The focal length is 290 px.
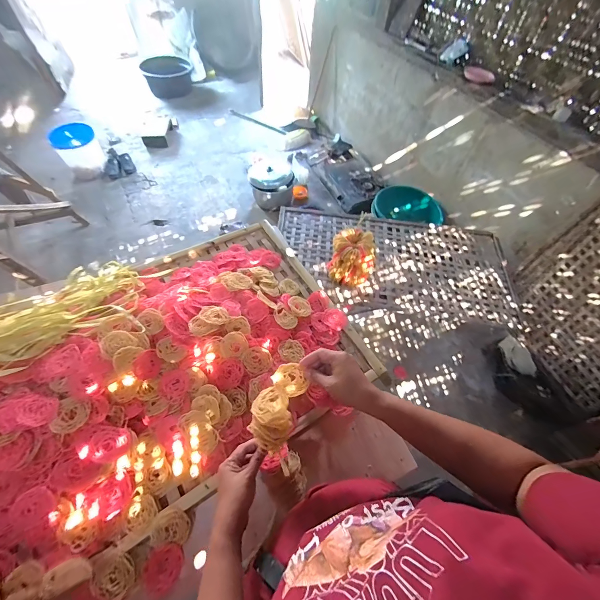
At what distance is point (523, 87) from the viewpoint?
1493 mm

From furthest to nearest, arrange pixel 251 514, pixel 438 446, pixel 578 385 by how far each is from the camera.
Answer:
pixel 578 385
pixel 251 514
pixel 438 446

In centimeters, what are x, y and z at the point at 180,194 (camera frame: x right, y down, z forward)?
(-92.9, -81.9, 229.2)

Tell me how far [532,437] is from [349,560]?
1594mm

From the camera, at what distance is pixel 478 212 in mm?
1777

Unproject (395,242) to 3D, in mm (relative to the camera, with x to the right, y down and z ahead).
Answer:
(519, -309, 1593)

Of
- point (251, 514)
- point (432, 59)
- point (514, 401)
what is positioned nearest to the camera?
point (251, 514)

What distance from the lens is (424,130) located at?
6.420ft

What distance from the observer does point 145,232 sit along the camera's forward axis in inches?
81.27

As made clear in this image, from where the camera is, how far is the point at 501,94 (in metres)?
1.55

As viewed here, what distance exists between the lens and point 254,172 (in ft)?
6.88

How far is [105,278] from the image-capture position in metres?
0.78

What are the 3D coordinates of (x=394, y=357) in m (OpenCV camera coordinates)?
(0.507, 0.312, 1.583)

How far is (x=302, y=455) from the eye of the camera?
61.6 centimetres

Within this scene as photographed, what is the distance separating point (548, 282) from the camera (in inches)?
55.50

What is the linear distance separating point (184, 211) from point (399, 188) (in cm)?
156.8

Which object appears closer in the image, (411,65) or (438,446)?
(438,446)

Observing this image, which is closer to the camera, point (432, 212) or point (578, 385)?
point (578, 385)

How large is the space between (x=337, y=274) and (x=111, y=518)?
1.13 metres

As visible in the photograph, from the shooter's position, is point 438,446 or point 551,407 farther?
point 551,407

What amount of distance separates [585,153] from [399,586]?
174.7cm

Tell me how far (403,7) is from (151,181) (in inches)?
85.76

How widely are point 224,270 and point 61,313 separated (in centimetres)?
38.8
